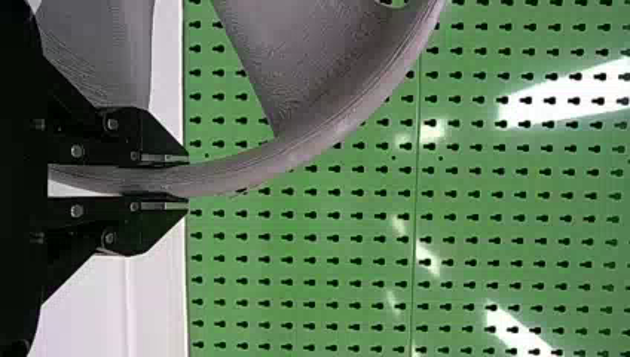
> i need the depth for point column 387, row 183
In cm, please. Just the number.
68.1
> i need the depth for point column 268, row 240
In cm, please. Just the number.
69.4
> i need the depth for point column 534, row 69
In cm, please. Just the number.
65.5
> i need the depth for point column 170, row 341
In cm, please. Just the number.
70.8
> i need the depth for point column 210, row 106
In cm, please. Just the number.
67.7
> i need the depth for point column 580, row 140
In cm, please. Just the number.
66.3
